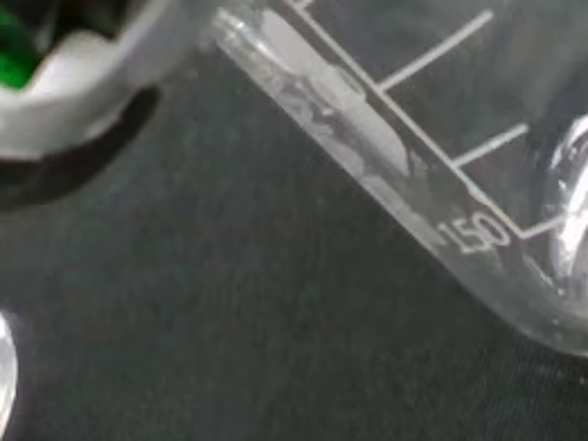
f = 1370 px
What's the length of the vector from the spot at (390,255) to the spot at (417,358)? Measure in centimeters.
About 2.0 cm.
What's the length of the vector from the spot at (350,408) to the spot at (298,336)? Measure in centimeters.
About 1.7 cm.
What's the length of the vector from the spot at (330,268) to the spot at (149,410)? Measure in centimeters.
About 3.0 cm.
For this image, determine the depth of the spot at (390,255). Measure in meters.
The camera is 0.176 m from the spot at (390,255).
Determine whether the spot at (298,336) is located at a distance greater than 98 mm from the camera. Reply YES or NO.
YES
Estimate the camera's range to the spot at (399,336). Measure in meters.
Around 0.164 m.
